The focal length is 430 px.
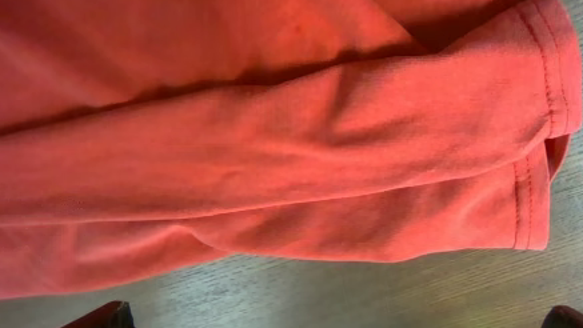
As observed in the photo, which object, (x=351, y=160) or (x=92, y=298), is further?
(x=92, y=298)

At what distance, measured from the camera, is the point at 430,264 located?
0.810ft

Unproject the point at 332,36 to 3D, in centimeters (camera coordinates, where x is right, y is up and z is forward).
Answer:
(1.9, 5.7, 19.3)

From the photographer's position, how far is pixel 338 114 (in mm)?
194

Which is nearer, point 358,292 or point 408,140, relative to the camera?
point 408,140

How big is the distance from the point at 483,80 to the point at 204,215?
0.151m

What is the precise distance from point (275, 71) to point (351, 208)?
0.078 metres

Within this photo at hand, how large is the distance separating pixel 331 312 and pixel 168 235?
4.55 inches

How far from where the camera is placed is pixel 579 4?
0.172m

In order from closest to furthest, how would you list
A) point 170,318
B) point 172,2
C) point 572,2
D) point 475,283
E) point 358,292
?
point 572,2 < point 172,2 < point 475,283 < point 358,292 < point 170,318

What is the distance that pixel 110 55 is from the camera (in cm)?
21.8

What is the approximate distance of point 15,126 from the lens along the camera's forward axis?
0.792 feet

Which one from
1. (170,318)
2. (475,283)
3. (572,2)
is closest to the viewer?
(572,2)

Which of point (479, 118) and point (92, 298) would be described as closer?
point (479, 118)

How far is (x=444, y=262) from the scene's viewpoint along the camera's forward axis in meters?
0.244

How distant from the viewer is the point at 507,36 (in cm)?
16.8

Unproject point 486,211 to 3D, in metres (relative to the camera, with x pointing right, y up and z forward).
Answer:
(0.095, -0.023, 0.201)

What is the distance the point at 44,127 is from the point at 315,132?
0.468 feet

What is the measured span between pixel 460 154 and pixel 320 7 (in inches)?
3.54

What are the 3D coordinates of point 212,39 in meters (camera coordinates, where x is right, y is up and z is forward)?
(-0.036, 0.058, 0.206)

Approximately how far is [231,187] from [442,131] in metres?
0.106

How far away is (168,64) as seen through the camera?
0.214m

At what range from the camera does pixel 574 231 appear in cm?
21.4
